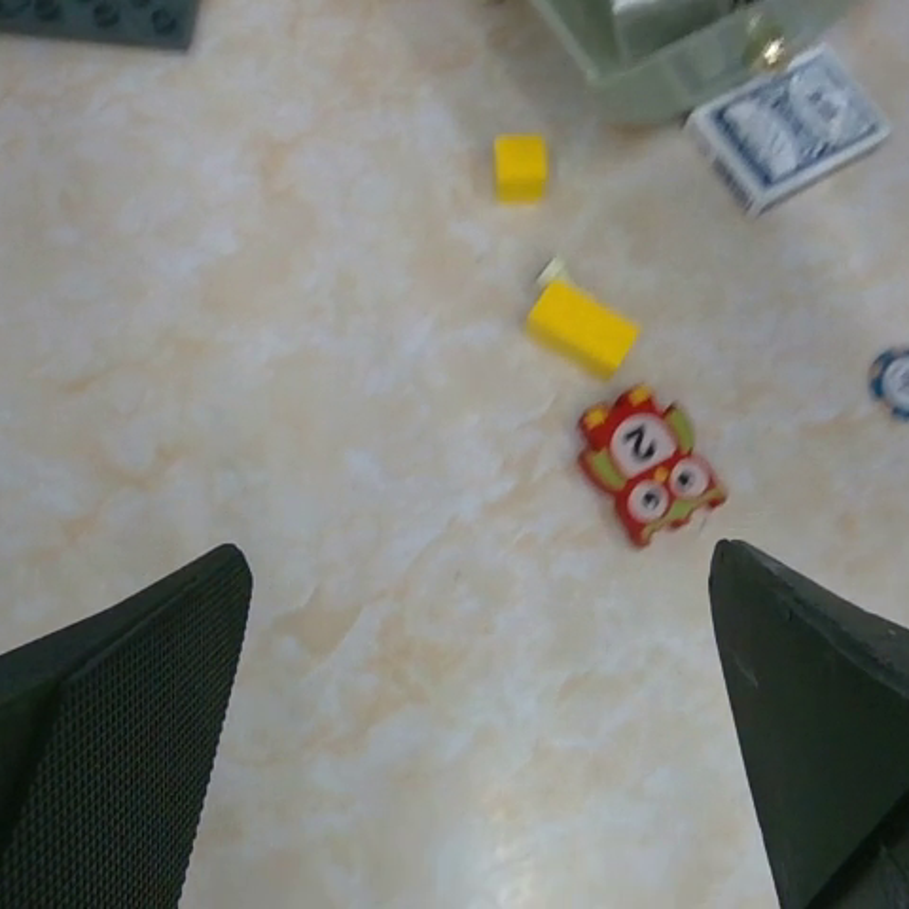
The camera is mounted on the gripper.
Prompt: How far does the yellow block @ 580,330 extend at its longest? Reply in plain English.
Response: It measures roughly 5.0 centimetres.

Prompt: If I'm looking through this camera, how far away is the yellow block @ 580,330? Reply in plain English.
Response: The camera is 39.7 centimetres from the yellow block @ 580,330.

Prompt: How wide does the hand have to open to take the yellow block @ 580,330? Reply in plain English.
Response: 3.0 centimetres, roughly.

